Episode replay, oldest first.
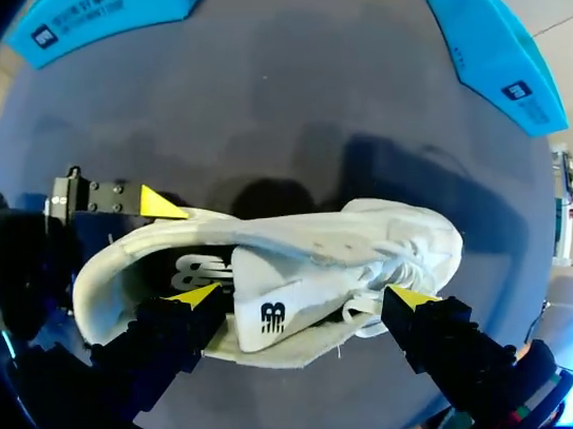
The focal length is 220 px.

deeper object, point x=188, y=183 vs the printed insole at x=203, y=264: Point x=188, y=183
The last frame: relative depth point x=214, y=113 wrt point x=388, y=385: -2.9cm
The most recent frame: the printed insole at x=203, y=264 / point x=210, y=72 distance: 17.9cm
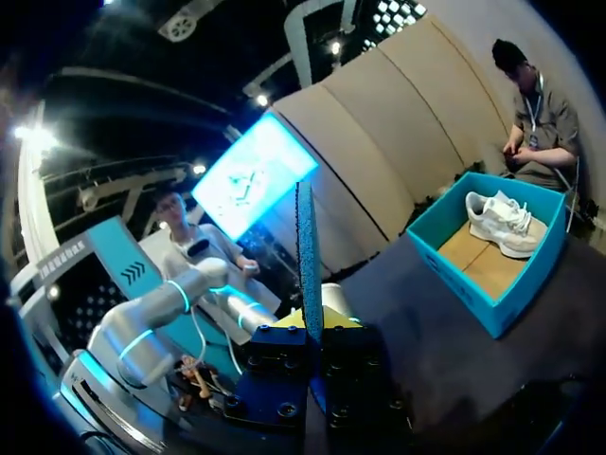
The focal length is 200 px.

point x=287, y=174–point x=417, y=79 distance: 178.0cm
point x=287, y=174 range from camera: 163.3cm
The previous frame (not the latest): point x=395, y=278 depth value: 12.5cm
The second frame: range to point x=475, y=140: 157.3cm
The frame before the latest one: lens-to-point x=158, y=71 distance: 17.1cm
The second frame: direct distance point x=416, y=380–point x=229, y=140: 629.4cm
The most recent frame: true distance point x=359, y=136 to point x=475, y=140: 143.4cm
